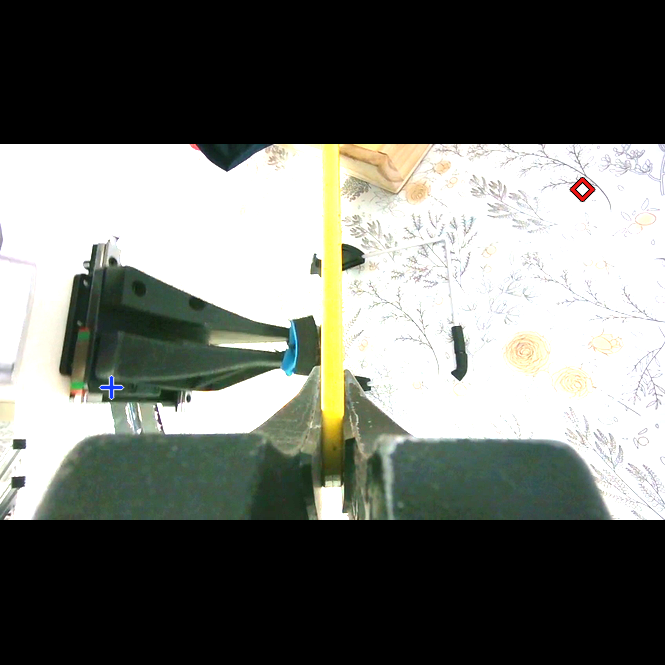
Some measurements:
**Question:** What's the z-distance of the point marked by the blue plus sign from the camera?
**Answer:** Around 0.16 meters

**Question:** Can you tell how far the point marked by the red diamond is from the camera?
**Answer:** Around 0.30 meters

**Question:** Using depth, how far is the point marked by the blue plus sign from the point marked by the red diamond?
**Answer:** Around 0.39 meters

